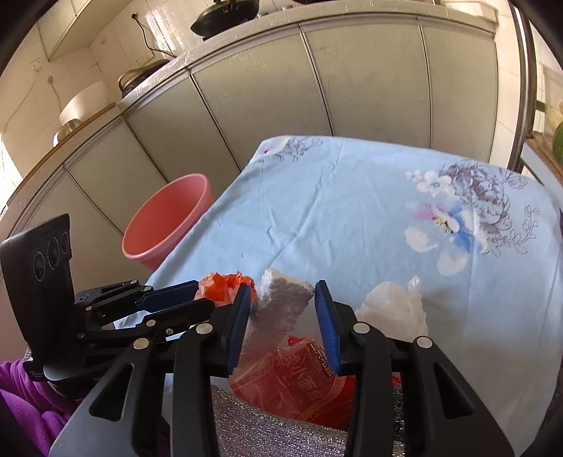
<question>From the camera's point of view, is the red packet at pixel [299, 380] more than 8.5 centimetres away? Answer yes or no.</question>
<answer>Yes</answer>
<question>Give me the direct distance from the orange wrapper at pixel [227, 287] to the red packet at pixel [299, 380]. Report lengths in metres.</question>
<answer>Approximately 0.084 metres</answer>
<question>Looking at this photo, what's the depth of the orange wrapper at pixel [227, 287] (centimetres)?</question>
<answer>Approximately 15.2 centimetres</answer>
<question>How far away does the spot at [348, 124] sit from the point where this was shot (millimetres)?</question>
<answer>Approximately 671 millimetres</answer>
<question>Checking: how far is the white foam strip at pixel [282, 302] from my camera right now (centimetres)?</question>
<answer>Approximately 11.4 centimetres</answer>
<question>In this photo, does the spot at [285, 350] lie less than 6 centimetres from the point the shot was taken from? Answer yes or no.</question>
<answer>No</answer>
